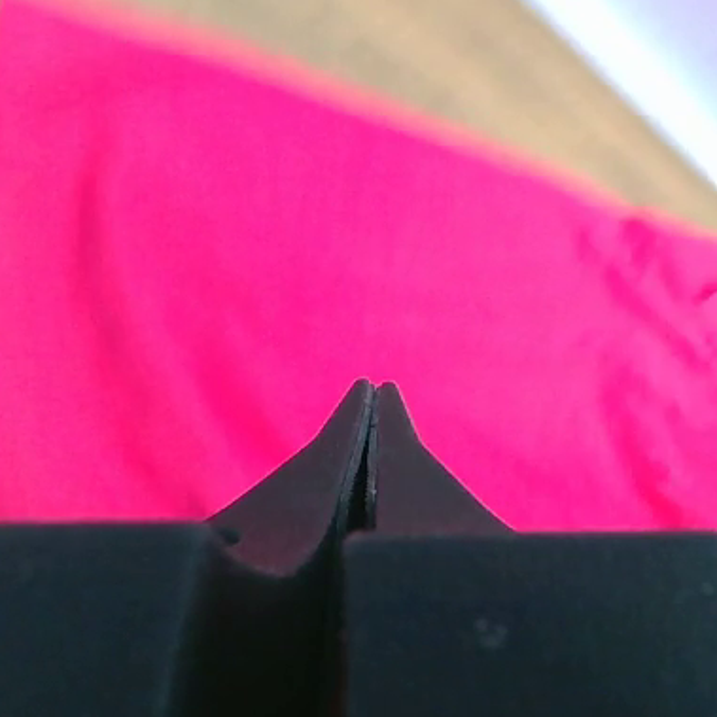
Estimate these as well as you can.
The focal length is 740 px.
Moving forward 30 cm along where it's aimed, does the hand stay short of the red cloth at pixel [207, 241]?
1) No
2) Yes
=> 1) No
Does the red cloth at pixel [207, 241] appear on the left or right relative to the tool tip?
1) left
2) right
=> 1) left
